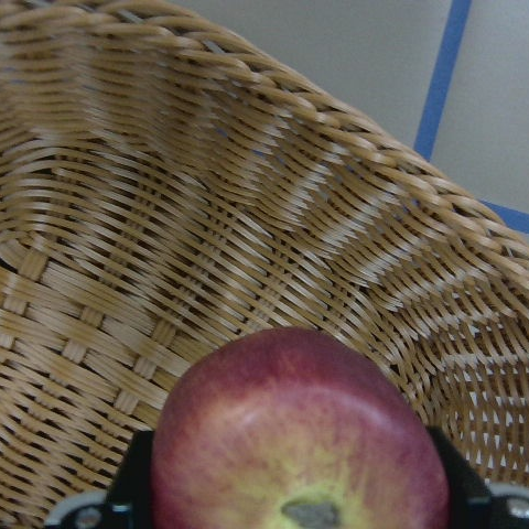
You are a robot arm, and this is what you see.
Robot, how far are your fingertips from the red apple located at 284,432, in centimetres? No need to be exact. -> 5
